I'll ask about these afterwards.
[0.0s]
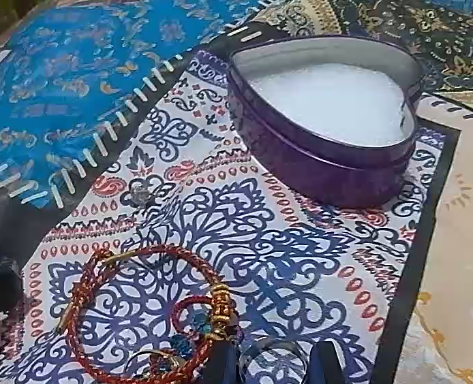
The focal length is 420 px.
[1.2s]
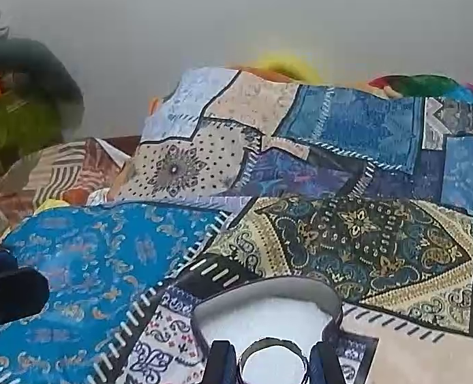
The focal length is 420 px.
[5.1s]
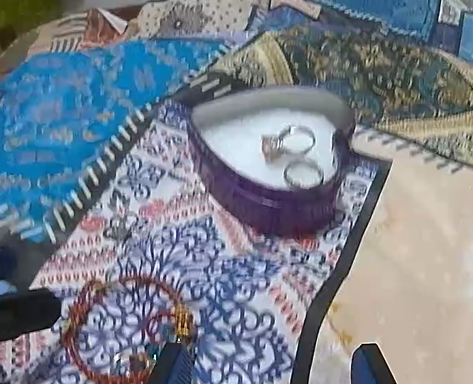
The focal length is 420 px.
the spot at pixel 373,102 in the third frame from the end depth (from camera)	19.9 cm.
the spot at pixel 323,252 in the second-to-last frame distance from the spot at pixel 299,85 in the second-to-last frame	57.3 cm.
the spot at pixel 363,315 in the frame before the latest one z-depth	29.3 cm.
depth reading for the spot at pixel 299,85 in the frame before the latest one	85.5 cm.
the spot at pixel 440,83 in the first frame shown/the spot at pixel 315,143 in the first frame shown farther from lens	The spot at pixel 440,83 in the first frame shown.
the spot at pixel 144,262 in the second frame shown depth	38.5 cm.
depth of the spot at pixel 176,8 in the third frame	65.8 cm.
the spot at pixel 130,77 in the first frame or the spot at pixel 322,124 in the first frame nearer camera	The spot at pixel 322,124 in the first frame.
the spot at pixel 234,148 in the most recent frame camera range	24.0 cm.
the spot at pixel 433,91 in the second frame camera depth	75.3 cm.
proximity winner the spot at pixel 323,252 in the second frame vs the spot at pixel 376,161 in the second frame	The spot at pixel 323,252 in the second frame.
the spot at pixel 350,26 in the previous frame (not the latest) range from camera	138.4 cm.
